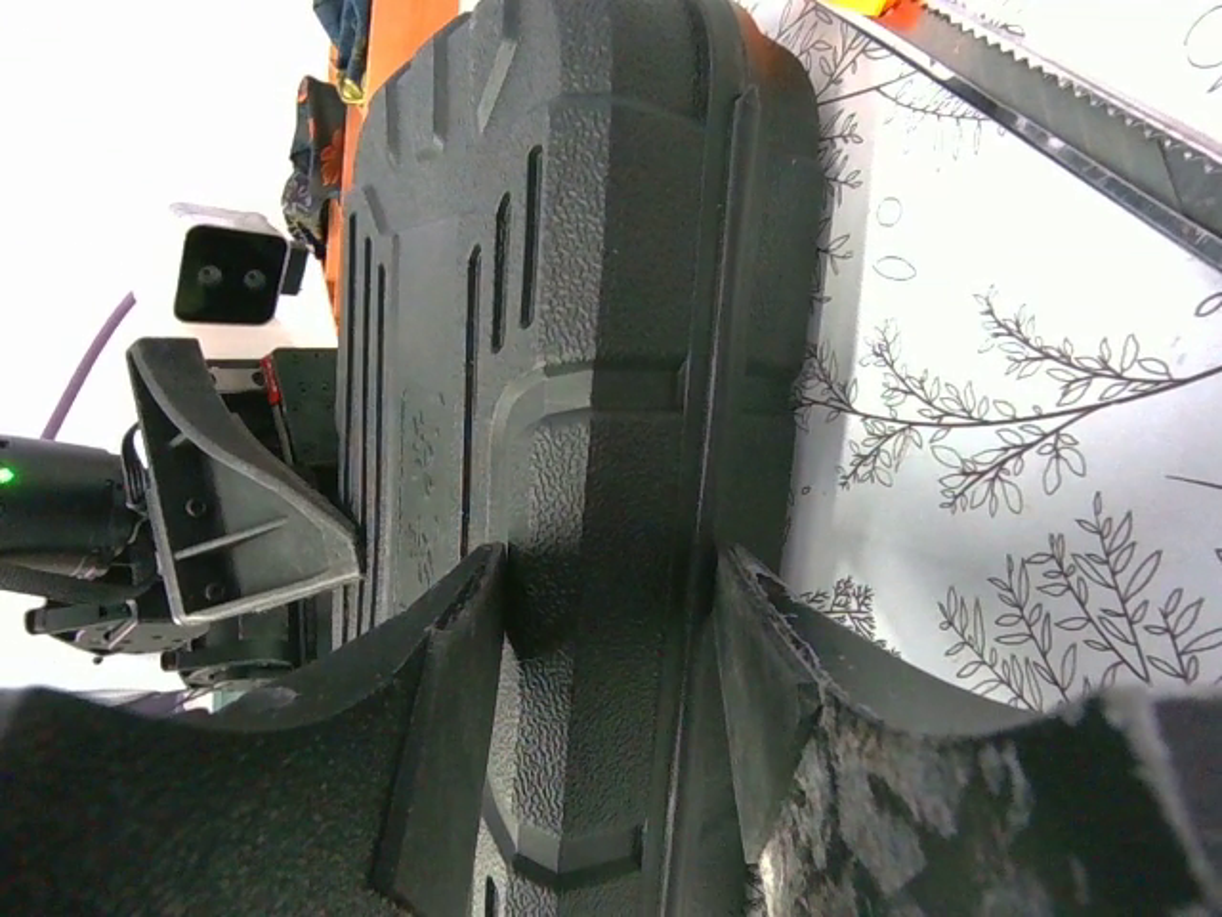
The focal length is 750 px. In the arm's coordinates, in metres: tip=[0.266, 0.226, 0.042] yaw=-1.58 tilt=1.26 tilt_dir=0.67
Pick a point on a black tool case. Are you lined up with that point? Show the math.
Black tool case: pixel (583, 205)
Spot straight below the gripper: (793, 545)
Offset right in the picture: about 0.018 m (measured parallel to the ground, though from here the point appears left of the landing spot)
Offset up in the picture: about 0.062 m
Picture right, in the arm's axes = (cos(yaw), sin(yaw)) = (cos(-1.58), sin(-1.58)) = (-0.009, -1.000)
Picture up, in the arm's axes = (-sin(yaw), cos(yaw)) = (1.000, -0.009)
Move = offset right * picture right + offset up * picture up = 0.018 * (-0.009, -1.000) + 0.062 * (1.000, -0.009) = (0.062, -0.019) m
Target = tip + move = (0.266, 0.226) + (0.062, -0.019) = (0.328, 0.207) m
Distance to move = sqrt(0.062^2 + (-0.019)^2) = 0.065 m
Lined up (within 0.02 m)? 0.065 >= 0.02, so no
